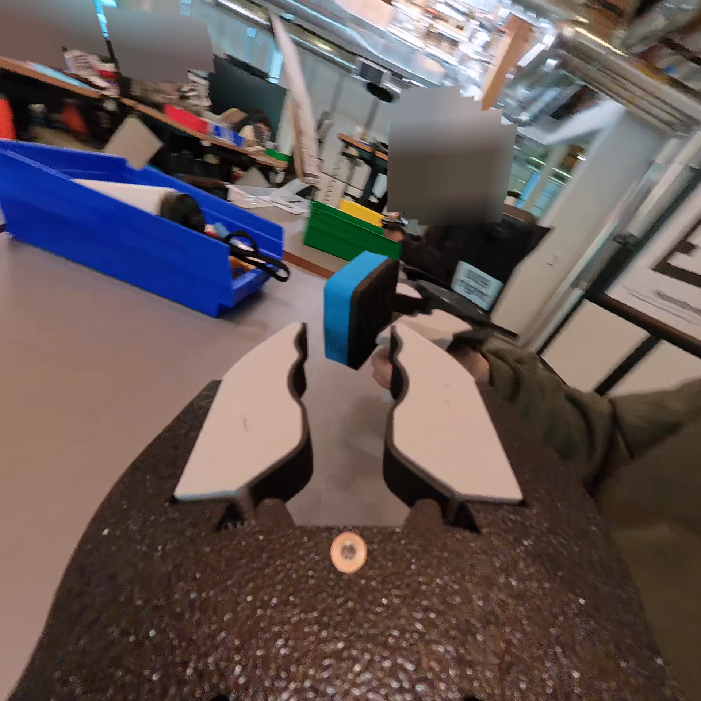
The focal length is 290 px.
[INFO] the blue bin at 125,235 vs the surface at 559,160 nearer: The blue bin at 125,235.
[INFO] the block at 354,311 vs the surface at 310,334 nearer: The block at 354,311.
[INFO] the surface at 337,249 vs the surface at 654,223 nearer: The surface at 654,223.
[INFO] the surface at 53,312 vs the surface at 658,313 nearer: The surface at 53,312.
[INFO] distance camera to the surface at 52,144: 122.5 inches.
[INFO] distance from the block at 354,311 to the blue bin at 125,235: 13.5 inches.
[INFO] the surface at 658,313 distance from the surface at 654,223: 6.6 inches.
